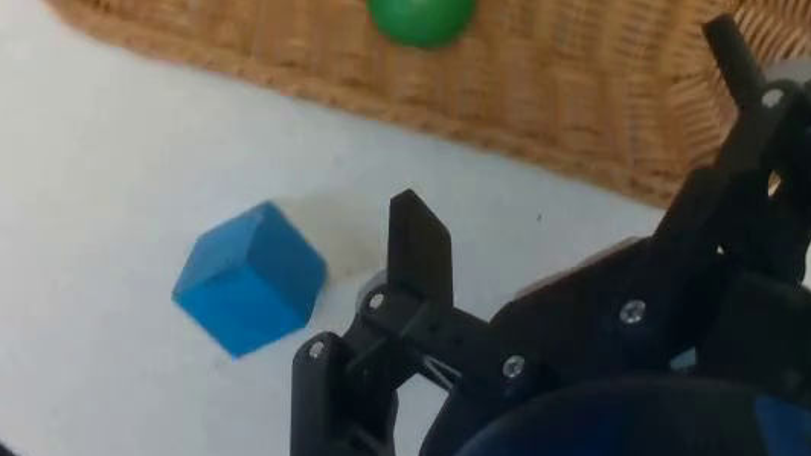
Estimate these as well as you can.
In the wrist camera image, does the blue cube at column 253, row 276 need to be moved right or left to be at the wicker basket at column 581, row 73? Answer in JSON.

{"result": "right"}

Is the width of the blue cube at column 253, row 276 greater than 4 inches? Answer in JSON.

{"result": false}

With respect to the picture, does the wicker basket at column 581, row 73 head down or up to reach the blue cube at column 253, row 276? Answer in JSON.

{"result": "down"}

